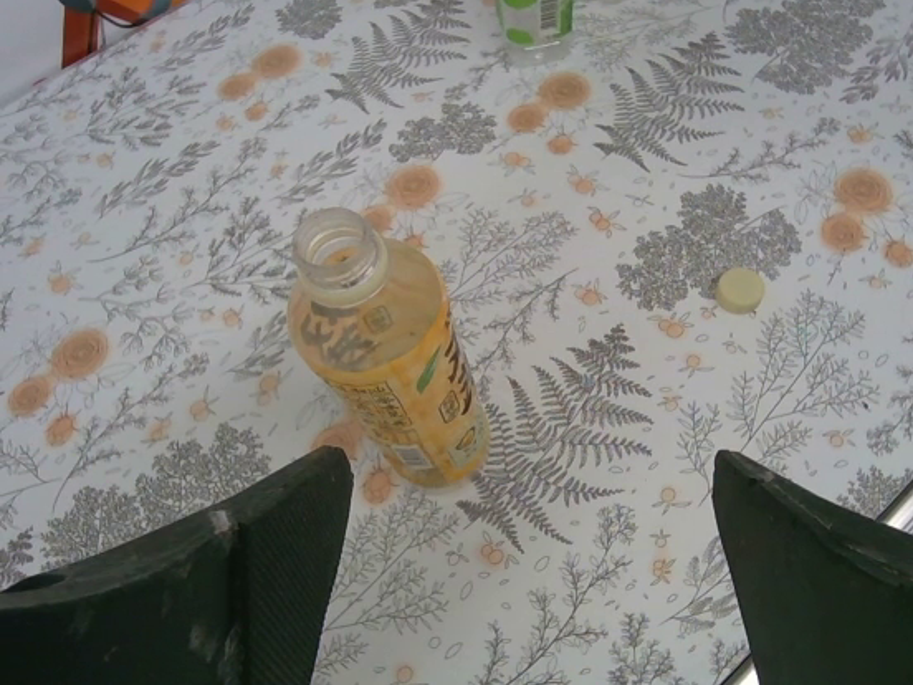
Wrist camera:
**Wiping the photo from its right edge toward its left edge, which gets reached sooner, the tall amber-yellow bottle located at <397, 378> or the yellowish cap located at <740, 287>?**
The yellowish cap.

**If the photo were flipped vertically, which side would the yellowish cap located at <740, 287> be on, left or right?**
Right.

